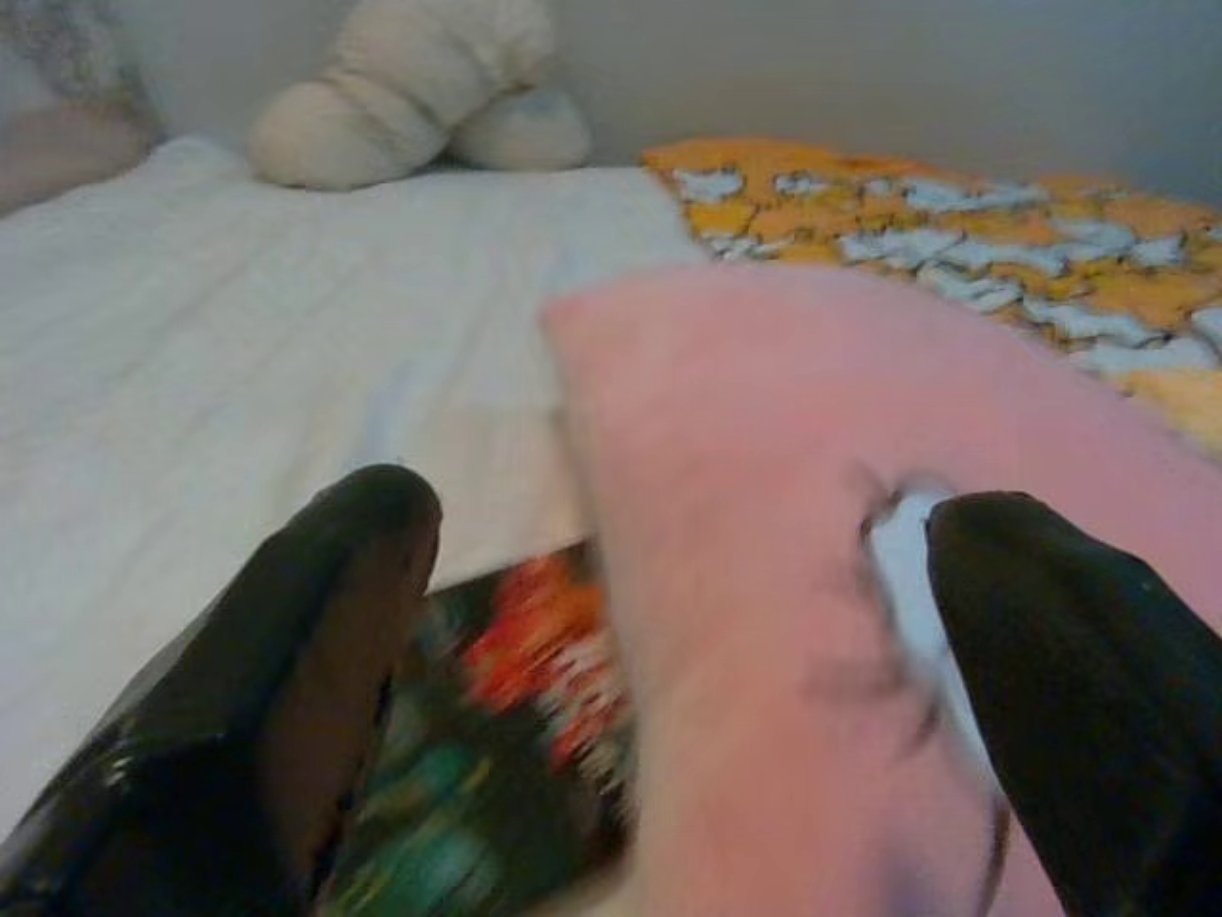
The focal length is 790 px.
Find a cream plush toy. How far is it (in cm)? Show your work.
Location: (411, 86)
Edge pixels: (269, 103), (547, 76)
Size in the image = √((547 - 269)² + (103 - 76)²) = 279 px
True size ≈ 37.6 cm
Depth = focal length × true size / size in the image = 790 × 37.6 / 279 = 106.5 cm
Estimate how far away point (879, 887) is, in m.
0.15
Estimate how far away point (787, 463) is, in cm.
24.6
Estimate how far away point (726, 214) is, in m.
0.96
